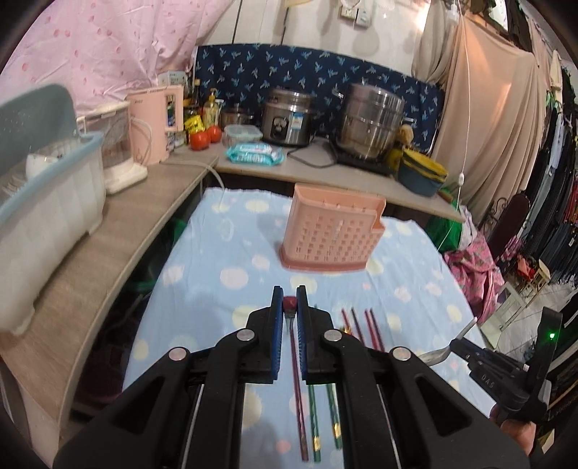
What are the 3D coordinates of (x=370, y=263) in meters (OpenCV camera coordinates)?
(0.182, 0.067, 0.476)

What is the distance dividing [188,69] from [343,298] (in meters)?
1.357

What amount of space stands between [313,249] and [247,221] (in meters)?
0.184

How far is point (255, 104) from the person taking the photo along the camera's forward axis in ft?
3.603

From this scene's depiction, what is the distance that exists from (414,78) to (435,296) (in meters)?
1.203

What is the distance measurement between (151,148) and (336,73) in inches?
38.43

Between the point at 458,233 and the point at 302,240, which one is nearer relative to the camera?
the point at 302,240

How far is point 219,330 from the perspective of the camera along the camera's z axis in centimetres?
29.3

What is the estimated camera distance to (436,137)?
3.285ft

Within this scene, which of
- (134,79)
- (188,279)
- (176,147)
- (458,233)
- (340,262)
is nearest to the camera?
(188,279)

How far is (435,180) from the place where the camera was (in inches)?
30.33

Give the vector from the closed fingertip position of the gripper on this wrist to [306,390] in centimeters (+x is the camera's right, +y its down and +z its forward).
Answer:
(2.4, 17.8, 11.6)

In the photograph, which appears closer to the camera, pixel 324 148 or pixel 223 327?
pixel 223 327

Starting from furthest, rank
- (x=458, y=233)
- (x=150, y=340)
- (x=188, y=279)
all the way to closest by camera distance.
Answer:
1. (x=458, y=233)
2. (x=188, y=279)
3. (x=150, y=340)

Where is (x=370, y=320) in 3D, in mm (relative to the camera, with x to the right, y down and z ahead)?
(141, 153, 351)

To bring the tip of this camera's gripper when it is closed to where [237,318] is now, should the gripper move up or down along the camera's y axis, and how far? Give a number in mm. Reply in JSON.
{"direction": "down", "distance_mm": 93}

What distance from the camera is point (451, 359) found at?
11.54 inches

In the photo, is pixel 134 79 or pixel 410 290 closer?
pixel 410 290

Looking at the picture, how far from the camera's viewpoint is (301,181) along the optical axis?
72.2 cm

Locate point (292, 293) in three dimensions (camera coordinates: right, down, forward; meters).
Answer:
(0.004, 0.101, 0.372)

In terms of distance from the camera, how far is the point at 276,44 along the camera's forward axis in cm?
85.3

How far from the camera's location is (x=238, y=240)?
17.63 inches

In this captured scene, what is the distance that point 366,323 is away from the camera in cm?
34.8

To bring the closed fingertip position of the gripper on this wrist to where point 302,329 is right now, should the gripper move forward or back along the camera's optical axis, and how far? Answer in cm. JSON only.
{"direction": "back", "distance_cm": 4.8}

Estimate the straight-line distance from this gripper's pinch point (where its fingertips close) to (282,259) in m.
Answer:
0.300

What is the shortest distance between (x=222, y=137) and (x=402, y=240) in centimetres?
89.4

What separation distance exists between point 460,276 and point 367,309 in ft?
2.909
